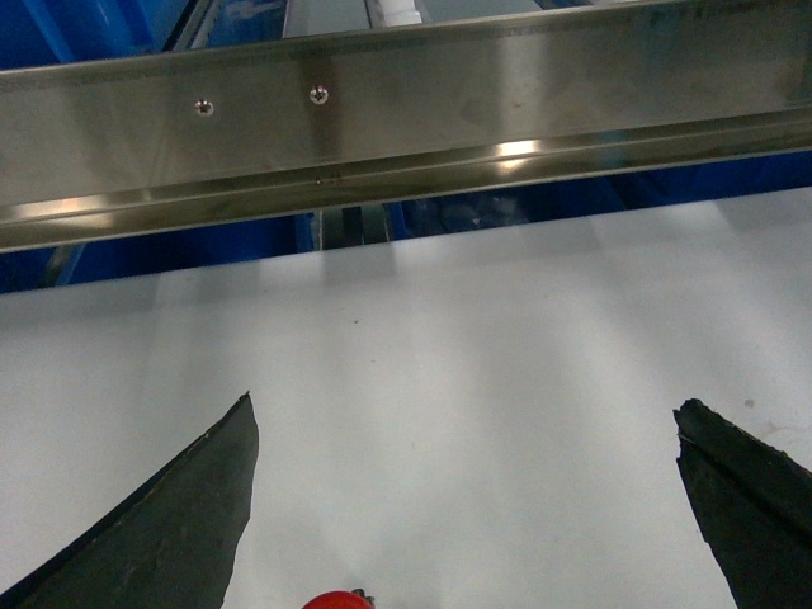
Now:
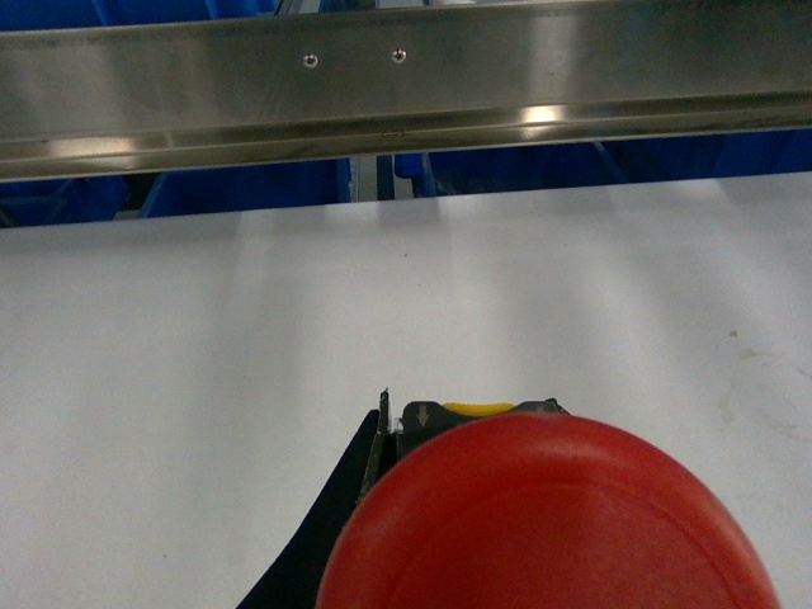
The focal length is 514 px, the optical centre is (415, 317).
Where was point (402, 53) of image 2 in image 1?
[323, 92]
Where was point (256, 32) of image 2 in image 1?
[125, 76]
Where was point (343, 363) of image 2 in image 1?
[280, 473]
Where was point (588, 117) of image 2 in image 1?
[565, 152]
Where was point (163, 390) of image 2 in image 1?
[54, 525]
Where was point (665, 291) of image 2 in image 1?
[666, 351]
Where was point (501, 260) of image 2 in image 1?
[470, 322]
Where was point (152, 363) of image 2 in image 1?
[43, 487]
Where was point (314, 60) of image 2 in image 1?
[208, 106]
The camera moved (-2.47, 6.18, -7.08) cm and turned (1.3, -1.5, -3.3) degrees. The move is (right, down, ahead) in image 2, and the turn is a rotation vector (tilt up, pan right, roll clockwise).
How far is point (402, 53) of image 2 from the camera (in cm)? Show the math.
Match in image 1: (323, 92)
Lens distortion: small
Corrected for the turn = (323, 92) rotated by (-1.3, 1.5, 3.3) degrees = (350, 102)
Shift in x = 350 - 402 = -52 px
Pixels from centre = 350 - 415 = -65 px
Depth = (focal length × move right - pixels from centre × move ahead) / shift = (514 × (-2.47) - (-65) × (-7.08)) / (-52) = (-1269.58 - 460.2) / (-52) = -1729.78 / (-52) = 33.3 cm
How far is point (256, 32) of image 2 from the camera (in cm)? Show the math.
Match in image 1: (125, 76)
Lens distortion: small
Corrected for the turn = (125, 76) rotated by (-1.3, 1.5, 3.3) degrees = (159, 78)
Shift in x = 159 - 256 = -97 px
Pixels from centre = 159 - 415 = -256 px
Depth = (focal length × move right - pixels from centre × move ahead) / shift = (514 × (-2.47) - (-256) × (-7.08)) / (-97) = (-1269.58 - 1812.48) / (-97) = -3082.06 / (-97) = 31.8 cm
